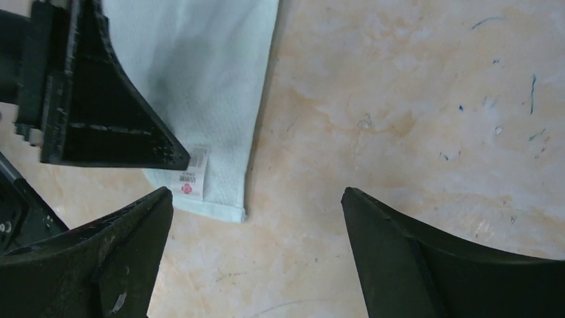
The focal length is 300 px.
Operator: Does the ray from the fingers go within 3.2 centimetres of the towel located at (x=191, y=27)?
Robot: No
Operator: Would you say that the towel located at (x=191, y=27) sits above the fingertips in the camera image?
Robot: Yes
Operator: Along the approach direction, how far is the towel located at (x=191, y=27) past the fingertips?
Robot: 0.199 metres
